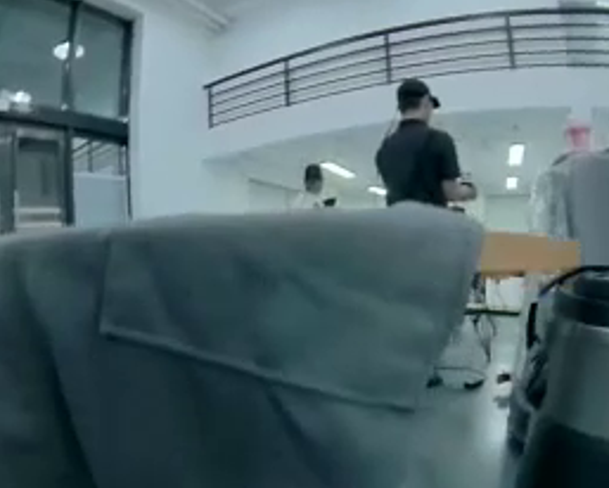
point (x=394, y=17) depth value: 449 centimetres
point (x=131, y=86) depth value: 506 centimetres
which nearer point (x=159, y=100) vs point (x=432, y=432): point (x=432, y=432)
